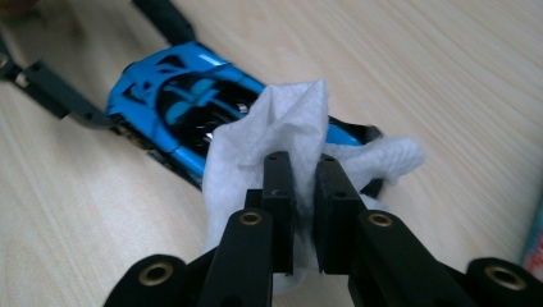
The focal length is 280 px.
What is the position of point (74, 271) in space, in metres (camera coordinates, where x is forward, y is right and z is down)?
(0.127, -0.090, 0.055)

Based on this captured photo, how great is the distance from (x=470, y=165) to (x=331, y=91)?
0.309 ft

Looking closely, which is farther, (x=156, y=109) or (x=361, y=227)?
(x=156, y=109)

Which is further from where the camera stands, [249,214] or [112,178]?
[112,178]

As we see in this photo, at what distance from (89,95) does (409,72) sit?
20.9 cm

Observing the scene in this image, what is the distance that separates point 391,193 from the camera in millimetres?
153

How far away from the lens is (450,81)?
0.629 ft

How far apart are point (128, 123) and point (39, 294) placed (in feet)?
0.28

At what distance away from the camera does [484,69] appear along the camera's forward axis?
0.20 m

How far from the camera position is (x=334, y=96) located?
17.9 cm

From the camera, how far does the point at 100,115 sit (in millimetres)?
131

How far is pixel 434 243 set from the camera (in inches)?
5.64

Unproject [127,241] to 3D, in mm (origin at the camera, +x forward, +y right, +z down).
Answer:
(134, -70, 43)

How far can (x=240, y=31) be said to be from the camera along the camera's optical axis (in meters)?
0.20

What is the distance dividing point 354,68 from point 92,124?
16.0cm

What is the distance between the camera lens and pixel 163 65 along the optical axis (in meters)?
0.15

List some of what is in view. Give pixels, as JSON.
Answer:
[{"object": "white wipe", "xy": [269, 137]}]

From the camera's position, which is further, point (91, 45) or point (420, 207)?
point (91, 45)
